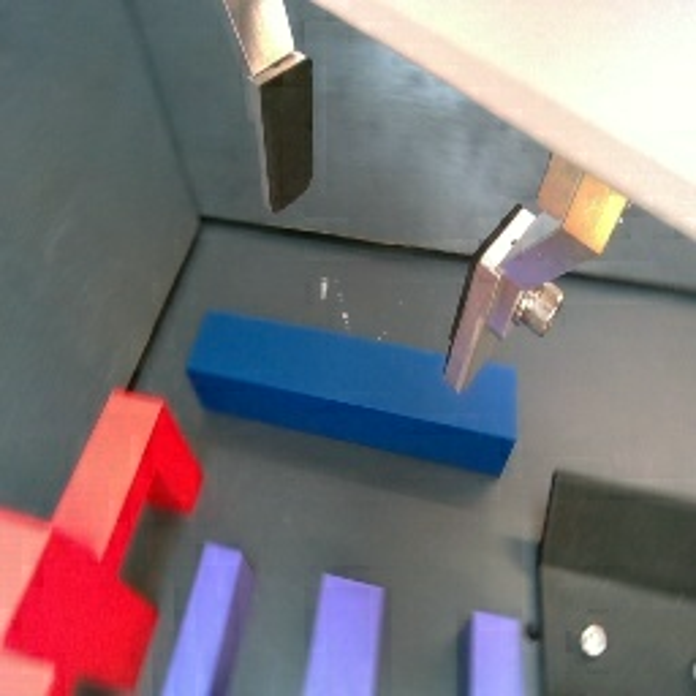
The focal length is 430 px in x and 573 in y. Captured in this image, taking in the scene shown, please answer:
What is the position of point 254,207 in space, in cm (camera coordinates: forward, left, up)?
(37.0, 7.4, 9.4)

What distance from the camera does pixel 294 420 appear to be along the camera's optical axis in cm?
27.6

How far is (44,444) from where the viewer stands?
25.6cm

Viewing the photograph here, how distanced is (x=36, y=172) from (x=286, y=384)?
0.20 meters

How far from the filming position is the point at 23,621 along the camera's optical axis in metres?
0.15

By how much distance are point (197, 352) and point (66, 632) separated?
0.13 meters

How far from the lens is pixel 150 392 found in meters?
0.30

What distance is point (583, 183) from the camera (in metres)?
0.09

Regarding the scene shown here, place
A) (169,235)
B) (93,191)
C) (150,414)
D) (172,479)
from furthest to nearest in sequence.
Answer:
(169,235) > (93,191) > (172,479) > (150,414)

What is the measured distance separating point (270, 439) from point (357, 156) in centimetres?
18.6

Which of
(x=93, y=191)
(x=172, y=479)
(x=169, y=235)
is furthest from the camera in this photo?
(x=169, y=235)

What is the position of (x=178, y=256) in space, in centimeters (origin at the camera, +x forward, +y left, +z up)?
(35.1, 13.4, 5.8)

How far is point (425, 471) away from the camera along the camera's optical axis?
10.48 inches

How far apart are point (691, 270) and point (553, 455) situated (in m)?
0.16

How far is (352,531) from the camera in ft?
0.82

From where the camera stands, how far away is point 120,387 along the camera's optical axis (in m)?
0.30

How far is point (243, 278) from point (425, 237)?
151mm

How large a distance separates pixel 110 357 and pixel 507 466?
0.889 ft

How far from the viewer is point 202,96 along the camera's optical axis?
36.4 cm

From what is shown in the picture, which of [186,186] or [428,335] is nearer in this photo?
[428,335]

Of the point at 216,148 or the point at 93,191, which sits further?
the point at 216,148

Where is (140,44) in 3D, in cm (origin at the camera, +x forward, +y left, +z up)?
(36.0, 17.0, 19.6)
